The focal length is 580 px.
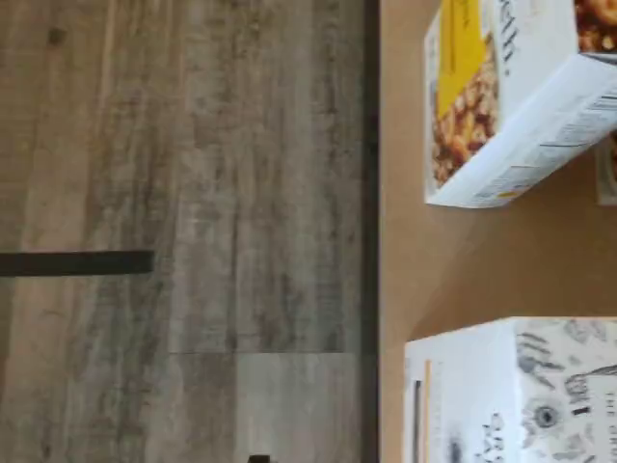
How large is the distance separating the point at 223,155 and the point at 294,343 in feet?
0.55

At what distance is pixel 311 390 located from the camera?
1.478 feet

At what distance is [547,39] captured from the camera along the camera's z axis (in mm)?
241

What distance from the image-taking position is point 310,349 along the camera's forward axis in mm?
458

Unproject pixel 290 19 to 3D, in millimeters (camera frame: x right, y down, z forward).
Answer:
(-23, -199, 522)

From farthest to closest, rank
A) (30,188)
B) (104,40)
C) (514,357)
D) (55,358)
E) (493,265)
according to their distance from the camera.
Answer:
1. (104,40)
2. (30,188)
3. (55,358)
4. (493,265)
5. (514,357)

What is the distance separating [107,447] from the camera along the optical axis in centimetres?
42.8

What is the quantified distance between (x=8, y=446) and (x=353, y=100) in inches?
15.06

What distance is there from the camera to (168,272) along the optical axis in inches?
18.16

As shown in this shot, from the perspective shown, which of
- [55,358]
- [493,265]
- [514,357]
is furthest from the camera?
[55,358]

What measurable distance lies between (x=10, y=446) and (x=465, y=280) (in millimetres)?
347

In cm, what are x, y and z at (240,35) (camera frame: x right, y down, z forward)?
(-6.7, -18.2, 51.5)

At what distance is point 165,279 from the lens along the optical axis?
0.46m

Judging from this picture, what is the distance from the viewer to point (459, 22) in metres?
0.35

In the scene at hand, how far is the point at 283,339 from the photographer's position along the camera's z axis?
45.8 centimetres

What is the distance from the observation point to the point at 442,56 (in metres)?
0.38

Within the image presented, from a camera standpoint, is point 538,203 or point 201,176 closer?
point 538,203

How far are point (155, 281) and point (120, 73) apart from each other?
0.18 m

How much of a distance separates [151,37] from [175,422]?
32.3 centimetres

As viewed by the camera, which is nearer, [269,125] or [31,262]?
[31,262]

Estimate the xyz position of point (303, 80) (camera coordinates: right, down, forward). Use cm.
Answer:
(-1.2, -14.1, 51.0)

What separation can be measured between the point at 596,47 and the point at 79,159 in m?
0.39

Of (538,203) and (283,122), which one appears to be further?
(283,122)
